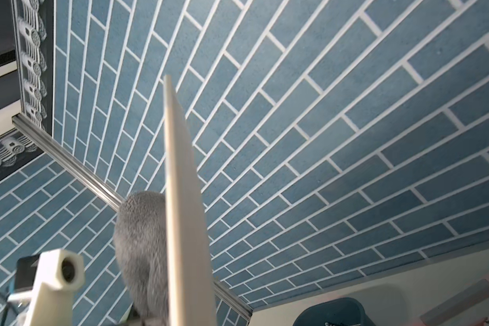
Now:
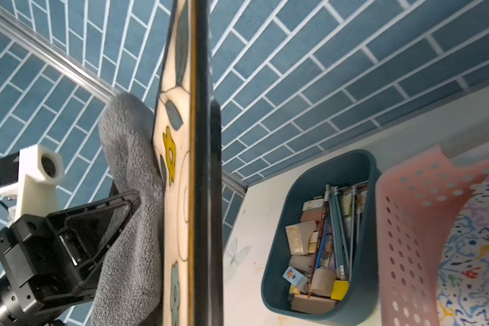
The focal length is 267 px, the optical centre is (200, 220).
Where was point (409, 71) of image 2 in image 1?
[384, 240]
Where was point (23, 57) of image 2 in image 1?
[80, 190]
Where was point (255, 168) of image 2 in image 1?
[260, 295]
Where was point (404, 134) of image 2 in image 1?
[385, 287]
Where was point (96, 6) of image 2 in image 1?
[147, 167]
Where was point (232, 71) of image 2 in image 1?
[245, 220]
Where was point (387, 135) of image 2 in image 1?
[373, 285]
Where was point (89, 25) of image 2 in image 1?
[139, 177]
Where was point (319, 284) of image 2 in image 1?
out of view
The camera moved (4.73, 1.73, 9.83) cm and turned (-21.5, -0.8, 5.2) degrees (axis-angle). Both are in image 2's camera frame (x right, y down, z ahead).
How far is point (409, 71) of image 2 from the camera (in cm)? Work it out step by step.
Same point in image 1: (384, 240)
Lens distortion: small, but non-square pixels can throw off triangulation
Depth by eye ≈ 40.1 cm
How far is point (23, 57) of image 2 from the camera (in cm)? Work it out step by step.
Same point in image 1: (80, 190)
Lens distortion: small, but non-square pixels can throw off triangulation
Depth by eye ≈ 64.2 cm
